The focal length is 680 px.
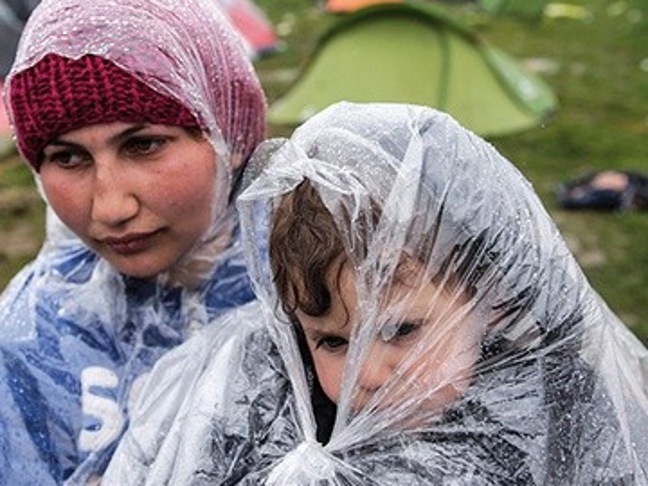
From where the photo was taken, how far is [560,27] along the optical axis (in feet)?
47.4

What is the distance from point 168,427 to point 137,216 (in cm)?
34

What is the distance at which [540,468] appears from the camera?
0.85 meters

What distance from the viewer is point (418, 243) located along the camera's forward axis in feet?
2.79

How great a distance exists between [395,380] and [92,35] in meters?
0.69

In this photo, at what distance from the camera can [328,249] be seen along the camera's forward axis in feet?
2.88

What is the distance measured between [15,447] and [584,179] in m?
5.08

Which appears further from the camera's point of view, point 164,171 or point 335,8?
point 335,8

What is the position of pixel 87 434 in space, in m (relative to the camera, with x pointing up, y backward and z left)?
(-0.32, -1.13, 0.40)

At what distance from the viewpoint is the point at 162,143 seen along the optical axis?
111 centimetres

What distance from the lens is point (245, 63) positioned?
1.31 metres

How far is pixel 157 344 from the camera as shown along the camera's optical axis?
1.22 m

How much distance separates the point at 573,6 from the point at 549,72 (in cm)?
915

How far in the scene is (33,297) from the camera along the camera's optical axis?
3.97ft

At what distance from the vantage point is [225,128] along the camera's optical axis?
1214 mm

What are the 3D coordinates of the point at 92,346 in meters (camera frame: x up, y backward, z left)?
(-0.18, -1.19, 0.41)

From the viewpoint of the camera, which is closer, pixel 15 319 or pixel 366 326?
pixel 366 326

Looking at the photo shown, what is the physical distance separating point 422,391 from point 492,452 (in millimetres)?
113

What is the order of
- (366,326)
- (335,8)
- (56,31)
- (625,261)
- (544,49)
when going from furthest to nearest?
(335,8)
(544,49)
(625,261)
(56,31)
(366,326)

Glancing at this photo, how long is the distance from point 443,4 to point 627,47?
9.09 metres

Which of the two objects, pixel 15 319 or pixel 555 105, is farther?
pixel 555 105

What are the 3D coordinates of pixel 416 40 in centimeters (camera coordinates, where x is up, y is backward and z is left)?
(200, -679, -91)

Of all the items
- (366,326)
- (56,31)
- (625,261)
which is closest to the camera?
(366,326)
